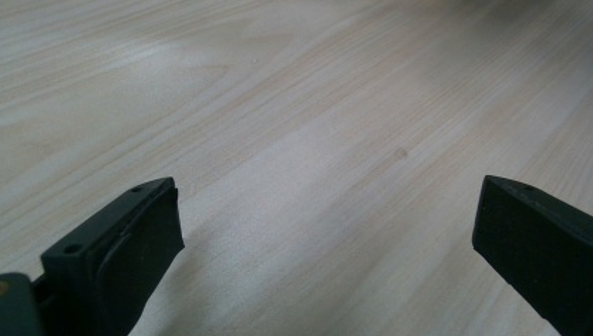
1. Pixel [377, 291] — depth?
11.3 cm
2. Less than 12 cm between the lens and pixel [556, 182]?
no
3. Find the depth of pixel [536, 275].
7.2 cm
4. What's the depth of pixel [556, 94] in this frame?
17.5 cm
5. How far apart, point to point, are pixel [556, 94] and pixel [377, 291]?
16.0 cm
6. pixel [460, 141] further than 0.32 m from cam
no
